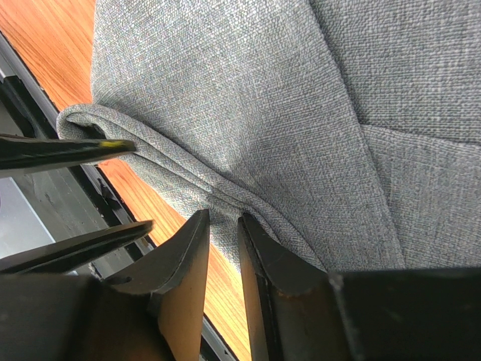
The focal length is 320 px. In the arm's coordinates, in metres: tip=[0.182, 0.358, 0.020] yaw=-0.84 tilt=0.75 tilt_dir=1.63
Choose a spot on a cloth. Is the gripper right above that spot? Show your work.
Cloth: at (240, 84)
Going straight down, the gripper lands at: (227, 216)
Error right in the image ≈ 0.005 m
Error up in the image ≈ 0.059 m
Image right, in the arm's axes = (cos(yaw), sin(yaw)) = (cos(-0.84), sin(-0.84)) = (0.667, -0.745)
Image up, in the arm's axes = (-sin(yaw), cos(yaw)) = (0.745, 0.667)
Move = error right × image right + error up × image up = 0.005 × (0.667, -0.745) + 0.059 × (0.745, 0.667) = (0.047, 0.036) m
Goal = tip + move = (0.182, 0.358) + (0.047, 0.036) = (0.229, 0.394) m
Distance to move = √(0.047² + 0.036²) = 0.059 m
Lined up (within 0.02 m)? 0.059 ≥ 0.02, so no
